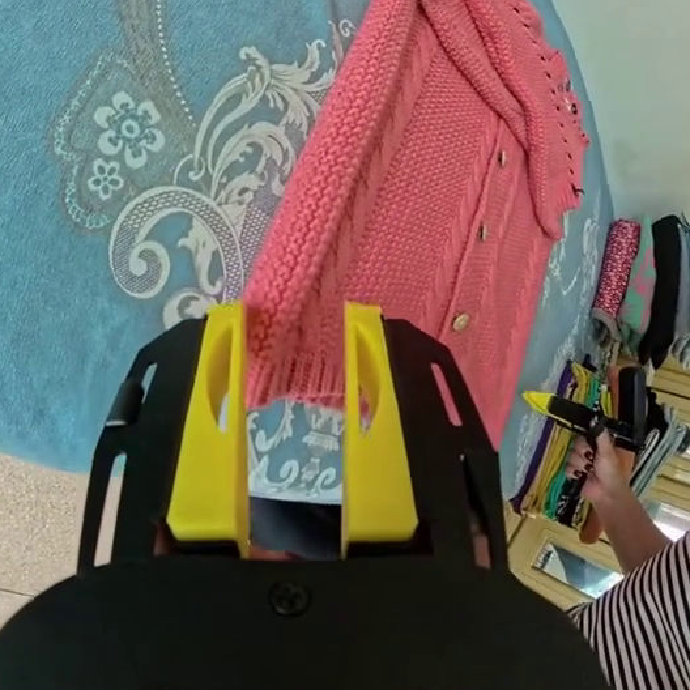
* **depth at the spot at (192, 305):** 20.4 centimetres
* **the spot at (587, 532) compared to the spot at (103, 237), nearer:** the spot at (103, 237)
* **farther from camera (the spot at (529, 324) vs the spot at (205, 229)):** the spot at (529, 324)
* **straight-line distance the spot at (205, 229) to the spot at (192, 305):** 4.7 centimetres
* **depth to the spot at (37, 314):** 14.3 centimetres
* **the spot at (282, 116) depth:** 21.5 centimetres
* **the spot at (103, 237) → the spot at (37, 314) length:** 5.5 centimetres
